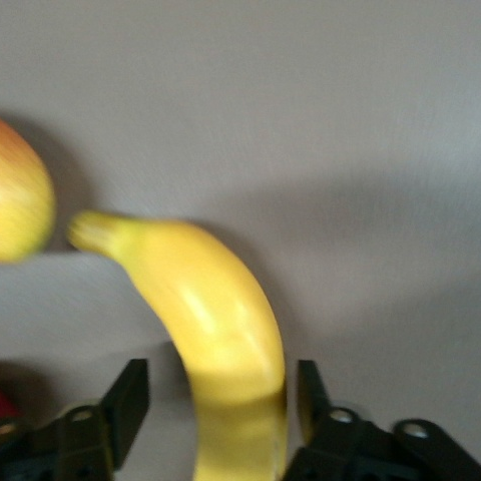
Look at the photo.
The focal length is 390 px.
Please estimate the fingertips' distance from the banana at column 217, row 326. Something like 4.5 centimetres.
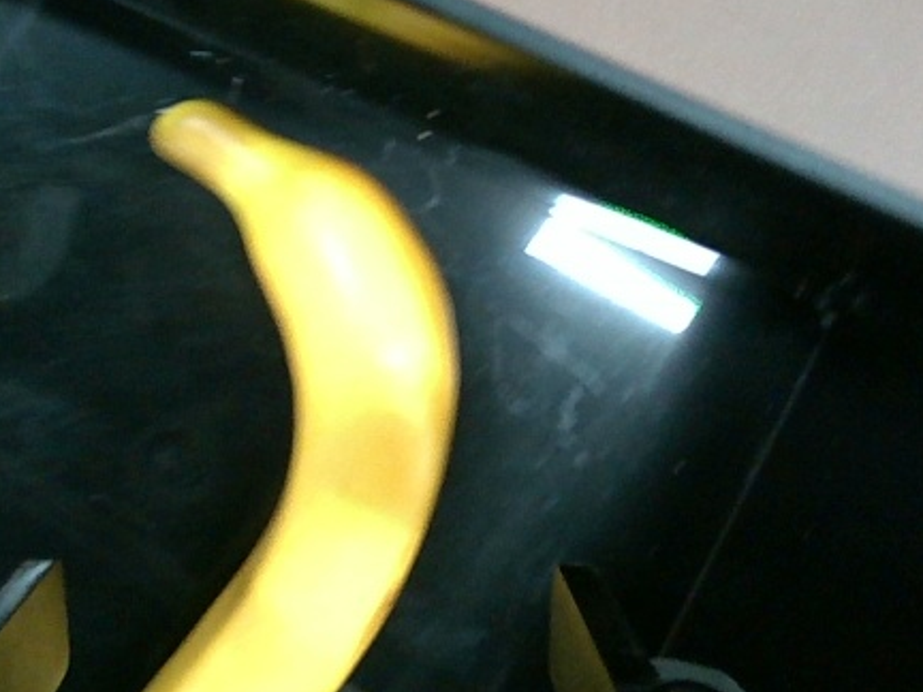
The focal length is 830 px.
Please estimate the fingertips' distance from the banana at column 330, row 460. Something like 3.3 centimetres.
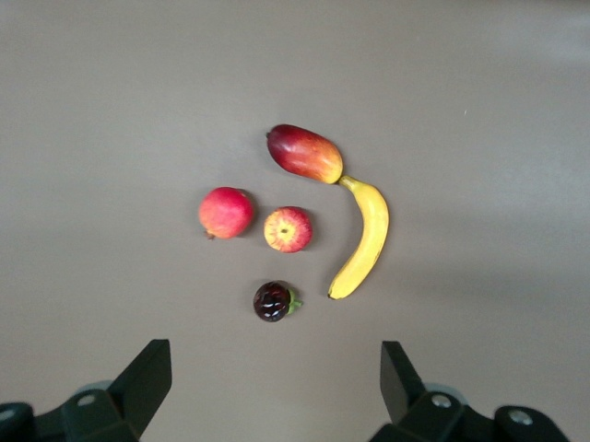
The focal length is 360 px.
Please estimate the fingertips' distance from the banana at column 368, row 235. Something like 38.4 centimetres.
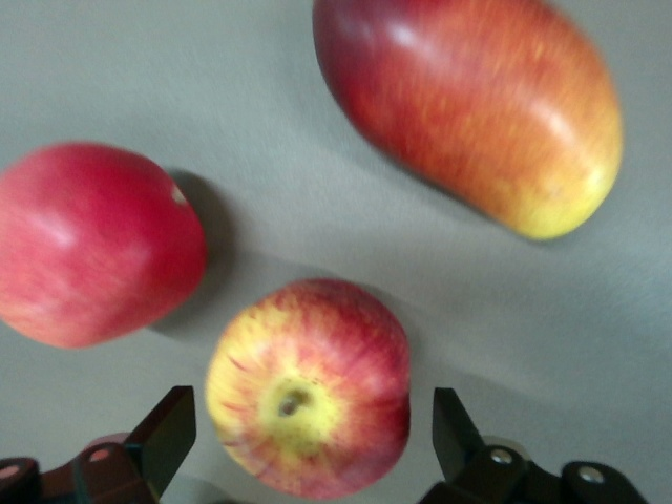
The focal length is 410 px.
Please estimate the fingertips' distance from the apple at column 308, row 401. Something like 4.0 centimetres.
